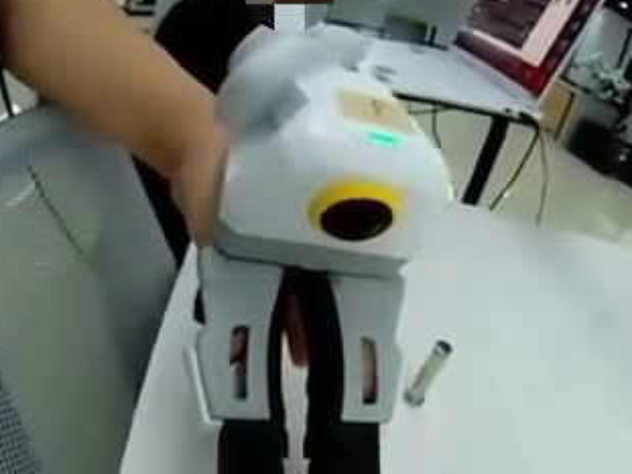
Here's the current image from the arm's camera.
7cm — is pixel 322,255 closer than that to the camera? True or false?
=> false
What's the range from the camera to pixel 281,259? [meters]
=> 0.15m
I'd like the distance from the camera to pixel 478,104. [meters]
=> 0.53m
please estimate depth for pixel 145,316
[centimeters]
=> 31cm
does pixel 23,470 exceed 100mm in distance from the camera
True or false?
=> true
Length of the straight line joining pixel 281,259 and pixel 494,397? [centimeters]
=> 25cm
